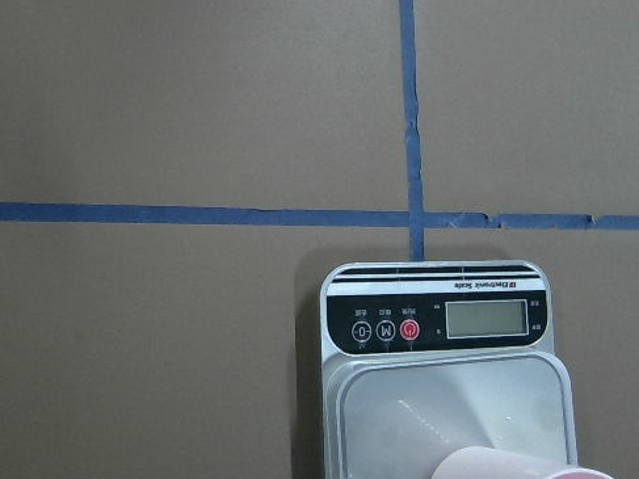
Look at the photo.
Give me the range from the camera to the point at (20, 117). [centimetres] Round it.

32 cm

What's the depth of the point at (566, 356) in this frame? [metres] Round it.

0.41 m

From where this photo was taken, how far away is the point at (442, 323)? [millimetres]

364 mm

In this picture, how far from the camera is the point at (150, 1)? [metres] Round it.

0.34 m

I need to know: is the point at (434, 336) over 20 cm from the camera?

yes

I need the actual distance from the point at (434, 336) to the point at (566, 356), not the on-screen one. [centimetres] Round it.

11 cm

